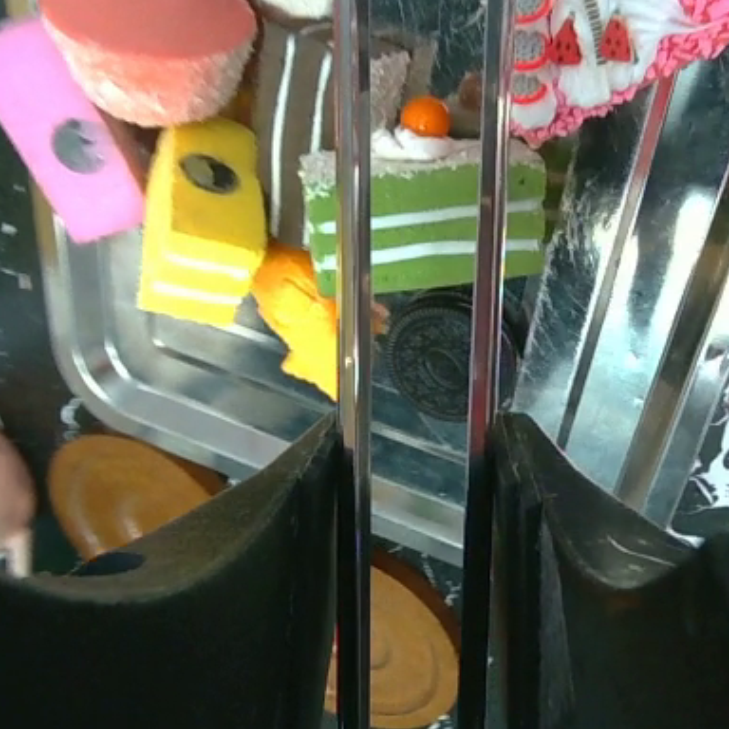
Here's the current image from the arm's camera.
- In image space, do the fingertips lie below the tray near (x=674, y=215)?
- yes
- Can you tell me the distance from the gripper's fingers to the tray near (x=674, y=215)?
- approximately 11.0 cm
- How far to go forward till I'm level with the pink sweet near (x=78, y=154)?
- approximately 11.1 cm
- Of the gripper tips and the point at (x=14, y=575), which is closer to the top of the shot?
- the gripper tips
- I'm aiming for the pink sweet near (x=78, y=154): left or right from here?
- left
